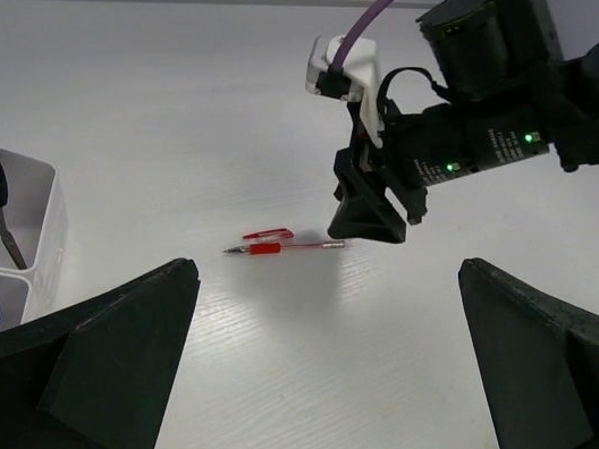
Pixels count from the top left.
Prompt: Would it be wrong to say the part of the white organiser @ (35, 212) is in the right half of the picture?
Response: Yes

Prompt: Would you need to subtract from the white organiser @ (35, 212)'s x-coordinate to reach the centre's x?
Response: No

